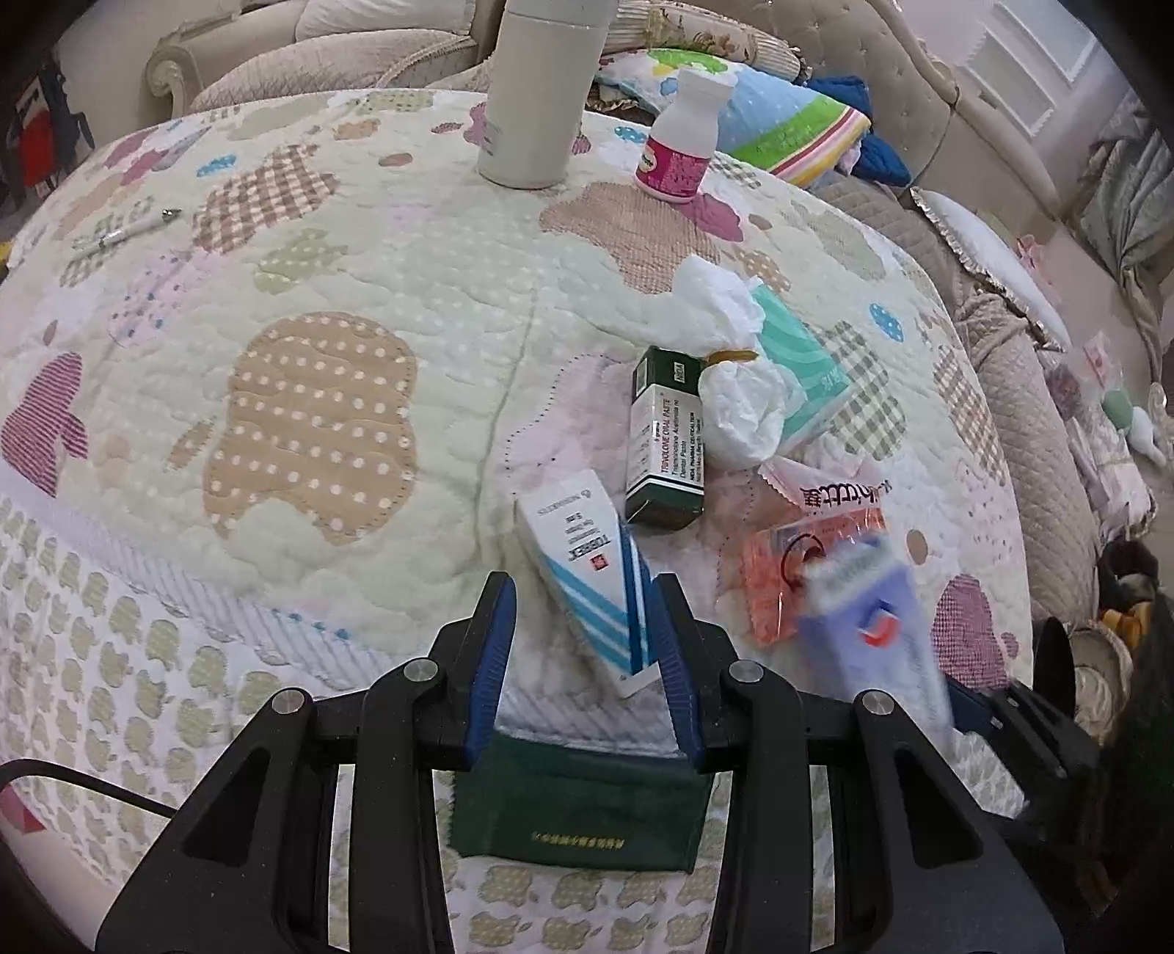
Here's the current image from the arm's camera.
If someone wrongly assumed the tall white tumbler and the teal packet seen at (536,803) were equally far from the camera, would they overestimate or underestimate how big the tall white tumbler is compared with the teal packet seen at (536,803)?
Answer: Underestimate.
After turning this image 90 degrees to the left, is the quilted table cover seen at (279,415) in the bottom or top half?
Answer: Bottom.
If an object sitting exactly at the photo's centre swapped places with the quilted table cover seen at (279,415), which way would the quilted table cover seen at (279,415) move, left or right?
Answer: Right.
